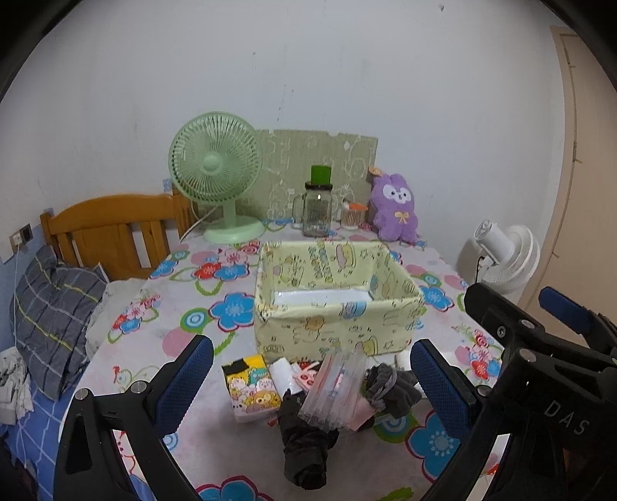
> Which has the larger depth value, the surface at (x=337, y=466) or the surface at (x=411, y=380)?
surface at (x=411, y=380)
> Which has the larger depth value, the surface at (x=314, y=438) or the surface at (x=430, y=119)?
surface at (x=430, y=119)
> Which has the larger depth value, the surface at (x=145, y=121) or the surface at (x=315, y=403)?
surface at (x=145, y=121)
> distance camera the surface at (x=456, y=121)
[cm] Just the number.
58.2
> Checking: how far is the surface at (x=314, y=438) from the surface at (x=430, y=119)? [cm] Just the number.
85.1
